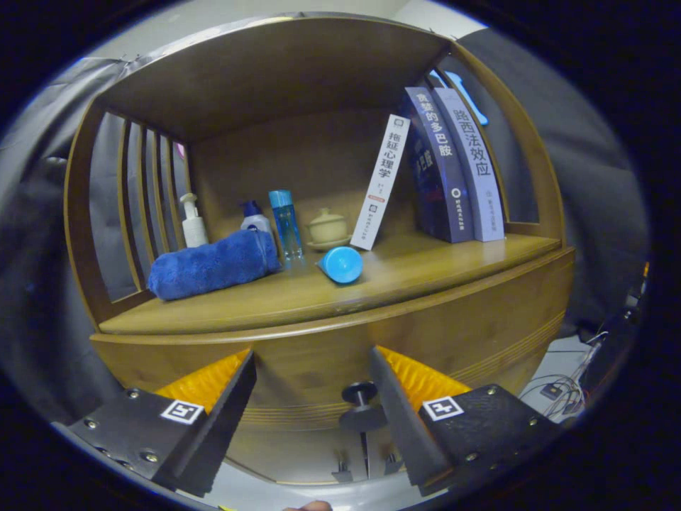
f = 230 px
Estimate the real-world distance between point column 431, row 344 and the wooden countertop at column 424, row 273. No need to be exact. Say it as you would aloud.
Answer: seven centimetres
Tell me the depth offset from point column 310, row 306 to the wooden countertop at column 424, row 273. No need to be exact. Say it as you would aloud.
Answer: three centimetres
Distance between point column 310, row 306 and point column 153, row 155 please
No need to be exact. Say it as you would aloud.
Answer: forty-two centimetres
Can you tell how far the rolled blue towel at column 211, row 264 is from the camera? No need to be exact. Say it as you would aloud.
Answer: twenty-four centimetres
